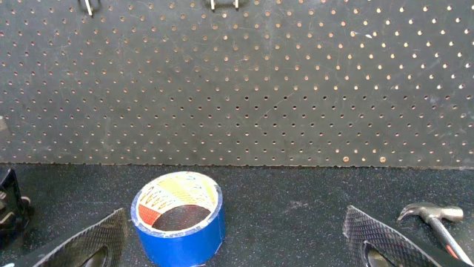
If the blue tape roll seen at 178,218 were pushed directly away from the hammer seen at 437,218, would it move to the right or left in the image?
Left
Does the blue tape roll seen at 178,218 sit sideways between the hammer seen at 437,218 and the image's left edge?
Yes
